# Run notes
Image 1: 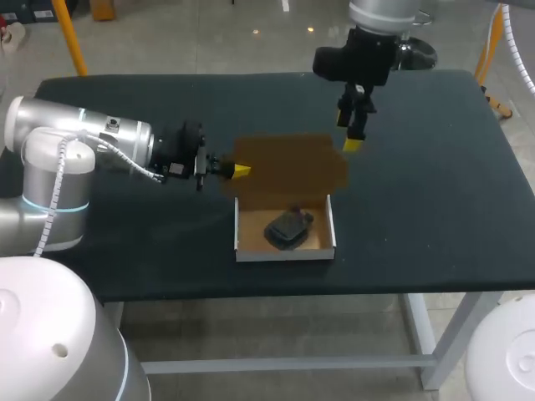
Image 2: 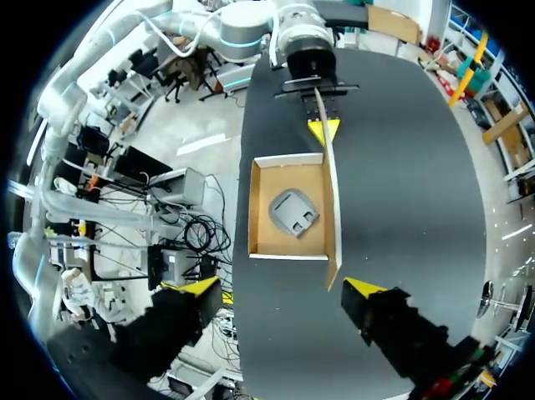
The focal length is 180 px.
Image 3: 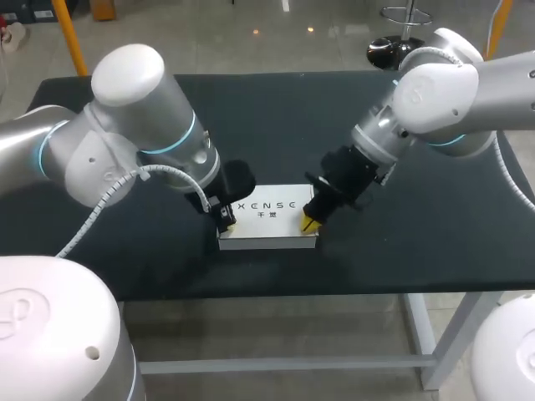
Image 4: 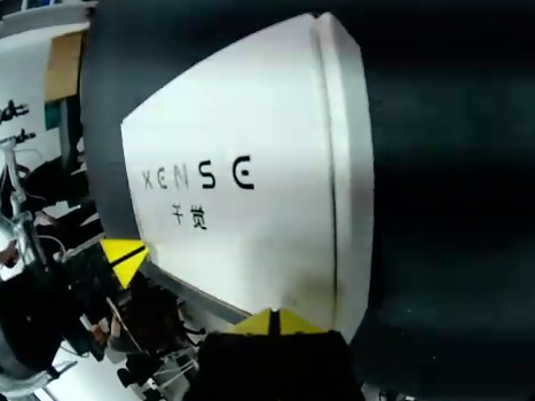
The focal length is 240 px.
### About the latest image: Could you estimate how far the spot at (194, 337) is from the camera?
245.2 cm

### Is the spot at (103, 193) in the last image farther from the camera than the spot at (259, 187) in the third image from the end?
yep

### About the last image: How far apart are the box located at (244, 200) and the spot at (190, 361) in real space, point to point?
367.7 cm

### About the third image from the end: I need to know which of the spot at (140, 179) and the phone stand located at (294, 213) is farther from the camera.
the spot at (140, 179)

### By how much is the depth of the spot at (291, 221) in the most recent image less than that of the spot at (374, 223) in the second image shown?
22.0 cm

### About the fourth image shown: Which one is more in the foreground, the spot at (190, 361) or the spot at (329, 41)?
the spot at (329, 41)

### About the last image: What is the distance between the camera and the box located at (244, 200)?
11.0 cm

